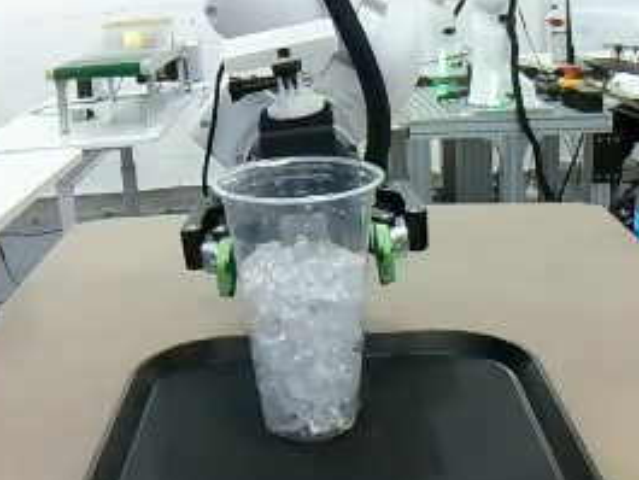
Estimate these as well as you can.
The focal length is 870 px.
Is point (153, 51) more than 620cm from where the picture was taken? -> no
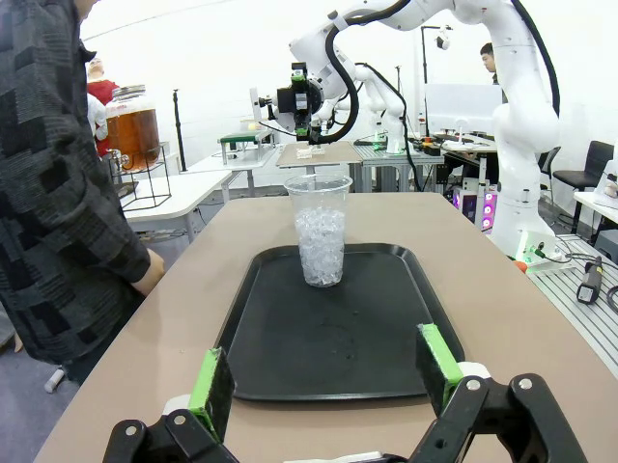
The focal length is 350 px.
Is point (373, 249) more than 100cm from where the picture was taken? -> no
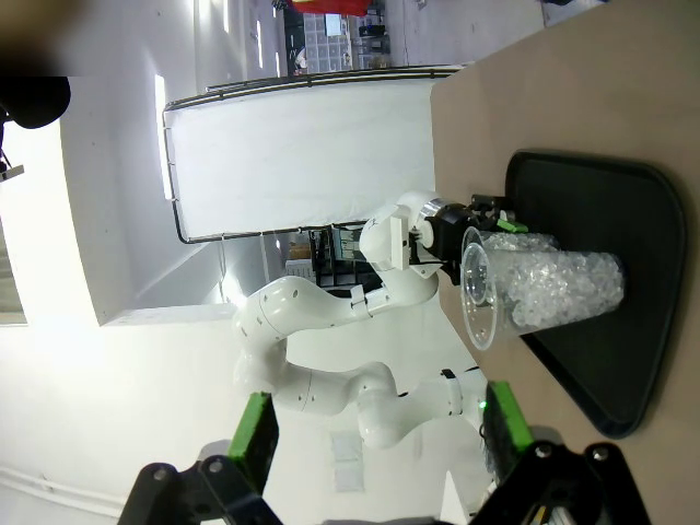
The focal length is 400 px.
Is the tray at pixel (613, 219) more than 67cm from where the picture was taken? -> no
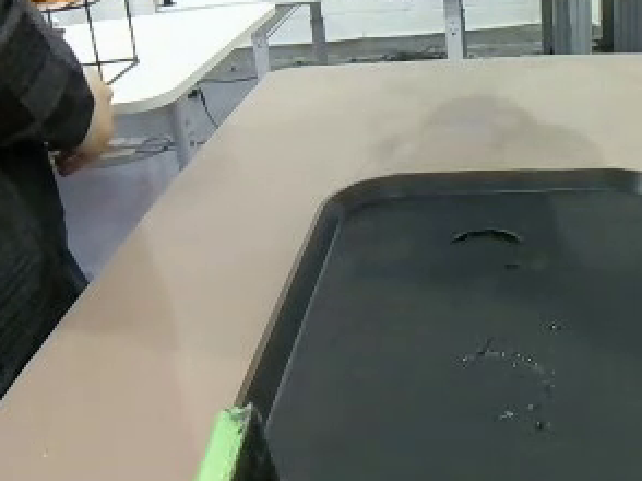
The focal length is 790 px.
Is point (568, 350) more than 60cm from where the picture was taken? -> no
